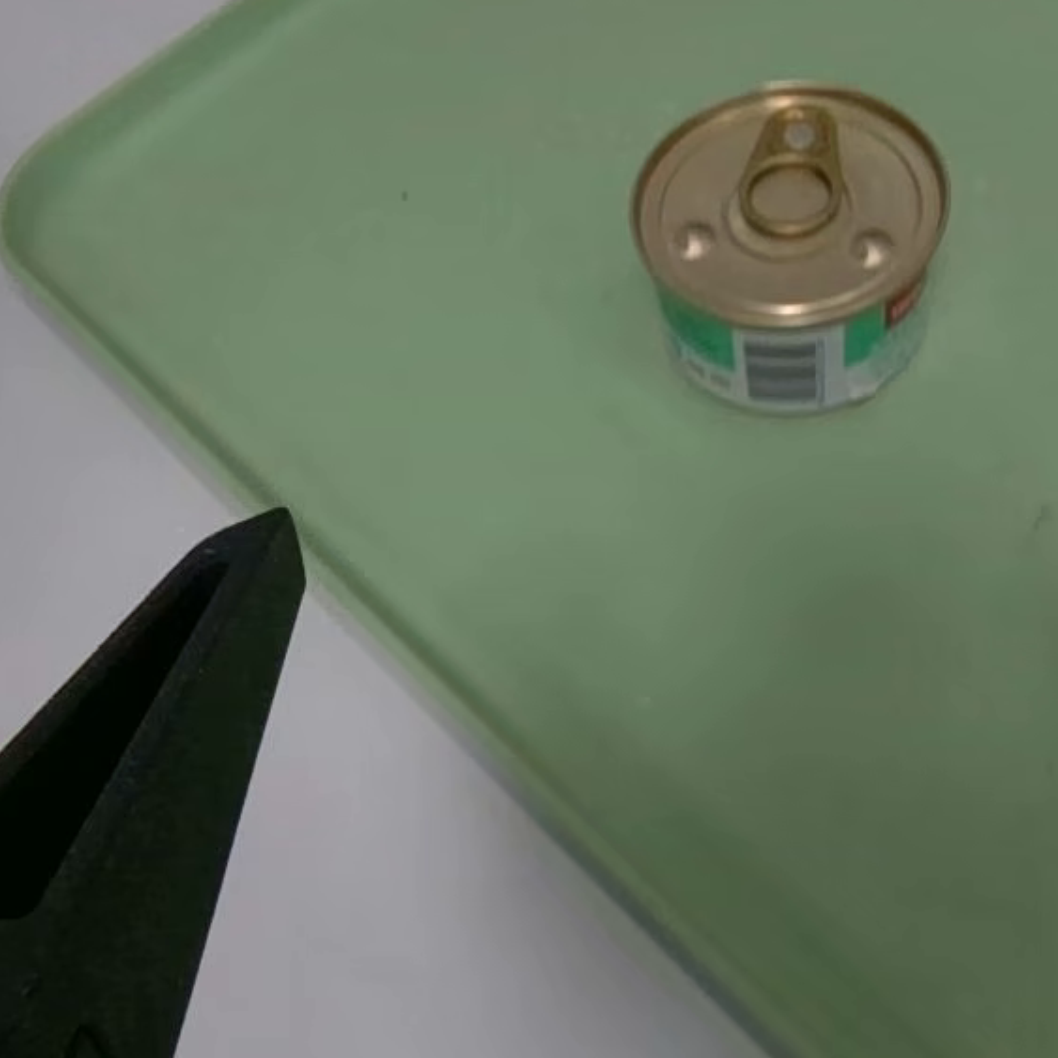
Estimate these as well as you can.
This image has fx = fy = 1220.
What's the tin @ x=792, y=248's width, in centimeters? about 6.1 centimeters
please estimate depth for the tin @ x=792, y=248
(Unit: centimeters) about 25.0 centimeters
